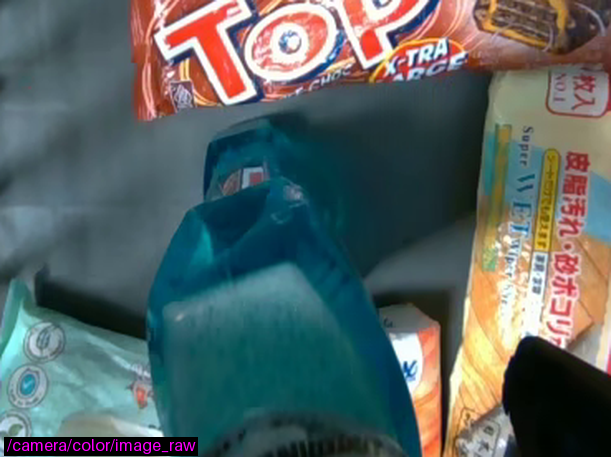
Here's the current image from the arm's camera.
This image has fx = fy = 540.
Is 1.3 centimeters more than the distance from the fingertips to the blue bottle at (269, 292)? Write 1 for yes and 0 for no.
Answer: 0
